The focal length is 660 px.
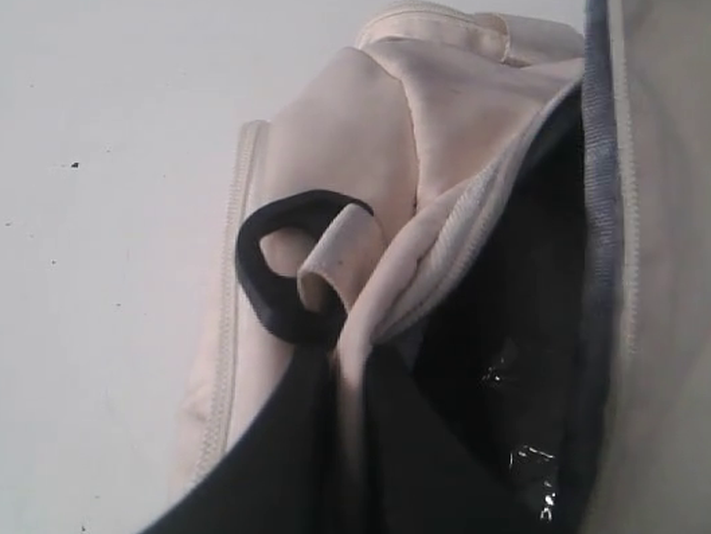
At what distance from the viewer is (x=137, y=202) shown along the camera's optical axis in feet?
1.287

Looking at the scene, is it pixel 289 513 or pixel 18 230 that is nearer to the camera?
pixel 289 513

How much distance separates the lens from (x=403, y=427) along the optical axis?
0.293 ft

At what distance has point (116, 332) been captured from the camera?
0.341 meters

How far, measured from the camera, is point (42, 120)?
0.425 meters

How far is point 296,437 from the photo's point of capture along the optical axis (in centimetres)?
8.7

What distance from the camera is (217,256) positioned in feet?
1.232

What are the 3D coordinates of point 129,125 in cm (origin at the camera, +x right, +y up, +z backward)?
(-15.0, 9.3, -42.9)

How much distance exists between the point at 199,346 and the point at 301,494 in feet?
0.906

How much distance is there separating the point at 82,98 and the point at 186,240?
14.5 cm

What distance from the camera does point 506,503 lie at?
73mm

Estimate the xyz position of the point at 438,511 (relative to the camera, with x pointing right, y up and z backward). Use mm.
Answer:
(9, -25, -71)

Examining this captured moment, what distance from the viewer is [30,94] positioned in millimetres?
437

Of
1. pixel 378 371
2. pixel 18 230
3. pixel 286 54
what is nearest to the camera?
pixel 378 371

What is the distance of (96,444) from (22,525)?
0.136 feet

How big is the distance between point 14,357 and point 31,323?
0.019 m

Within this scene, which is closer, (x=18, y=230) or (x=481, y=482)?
(x=481, y=482)
